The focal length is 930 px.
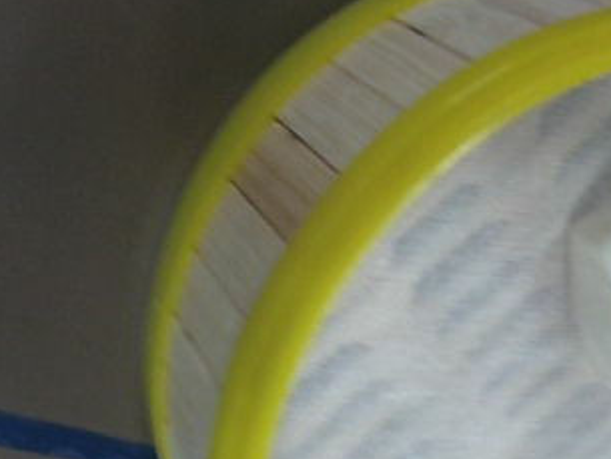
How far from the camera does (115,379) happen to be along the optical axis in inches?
9.67

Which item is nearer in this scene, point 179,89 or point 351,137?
point 351,137

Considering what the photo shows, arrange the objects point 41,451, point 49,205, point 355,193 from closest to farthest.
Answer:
point 355,193 → point 49,205 → point 41,451

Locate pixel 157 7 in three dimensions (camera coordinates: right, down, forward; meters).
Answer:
(-0.032, -0.048, 0.213)

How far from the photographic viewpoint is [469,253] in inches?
9.42

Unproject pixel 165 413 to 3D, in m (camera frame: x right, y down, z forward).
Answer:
(-0.035, 0.046, 0.232)

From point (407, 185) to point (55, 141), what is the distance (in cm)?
8.5

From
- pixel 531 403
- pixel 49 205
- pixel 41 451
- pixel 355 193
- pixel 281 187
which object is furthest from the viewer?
pixel 531 403

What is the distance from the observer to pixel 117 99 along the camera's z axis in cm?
21.8

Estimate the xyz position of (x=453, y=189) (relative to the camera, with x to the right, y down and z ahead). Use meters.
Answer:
(0.037, -0.010, 0.229)

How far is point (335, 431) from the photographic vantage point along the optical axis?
0.24 meters

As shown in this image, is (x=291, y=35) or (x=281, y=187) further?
(x=291, y=35)

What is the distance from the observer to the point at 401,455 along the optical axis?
25.8 cm

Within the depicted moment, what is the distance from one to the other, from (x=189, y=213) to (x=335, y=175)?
0.05 m

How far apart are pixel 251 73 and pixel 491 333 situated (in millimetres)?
95

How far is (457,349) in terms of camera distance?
25.1cm

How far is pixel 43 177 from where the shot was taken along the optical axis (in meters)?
0.22

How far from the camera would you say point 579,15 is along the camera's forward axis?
0.633 ft

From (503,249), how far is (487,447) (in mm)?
66

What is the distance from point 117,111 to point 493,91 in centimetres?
8.8

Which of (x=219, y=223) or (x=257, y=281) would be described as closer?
(x=257, y=281)

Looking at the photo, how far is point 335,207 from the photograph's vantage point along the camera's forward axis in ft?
0.60

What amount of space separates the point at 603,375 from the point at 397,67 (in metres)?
0.13
